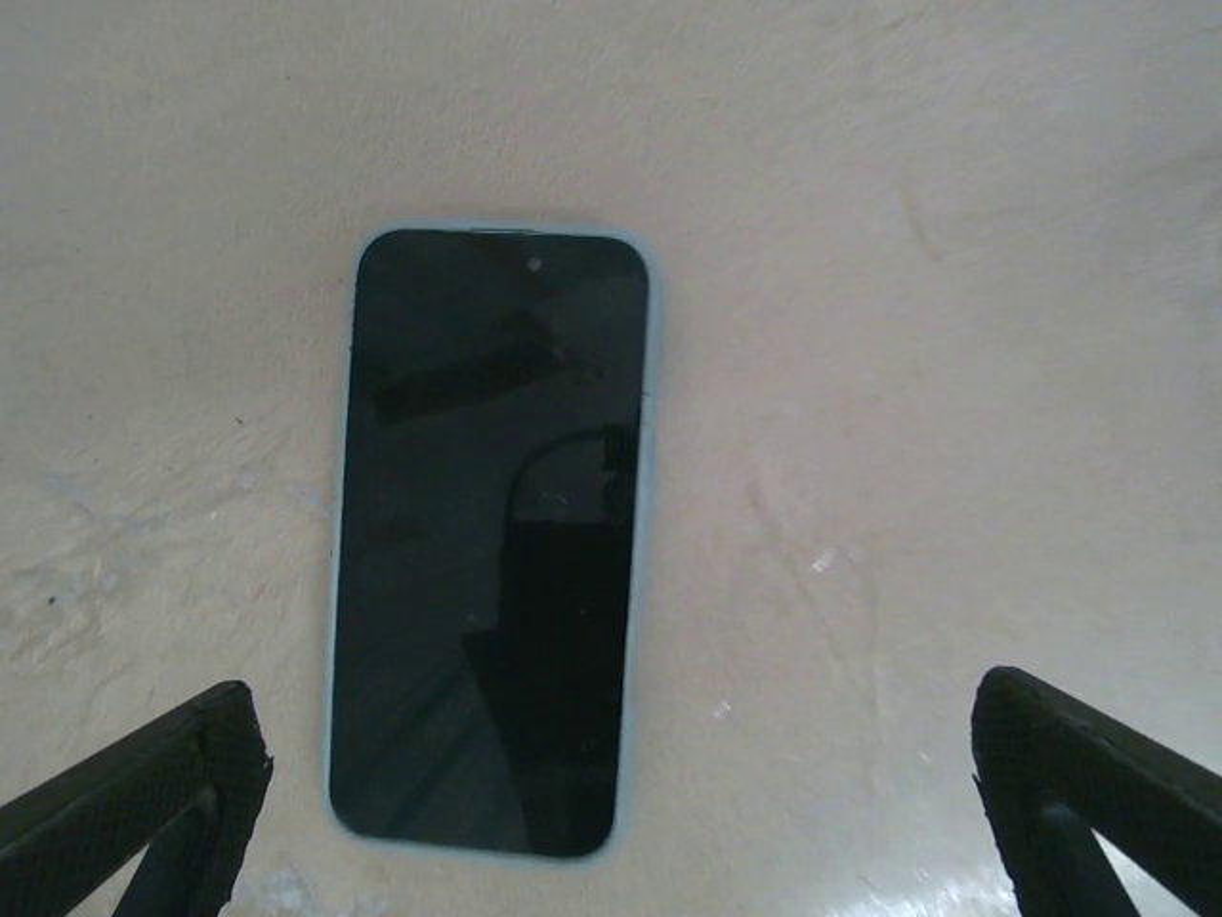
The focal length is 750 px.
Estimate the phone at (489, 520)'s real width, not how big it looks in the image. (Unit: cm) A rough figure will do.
approximately 8cm

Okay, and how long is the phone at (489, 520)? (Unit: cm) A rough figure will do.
approximately 15cm

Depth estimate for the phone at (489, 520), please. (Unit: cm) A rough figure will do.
approximately 18cm

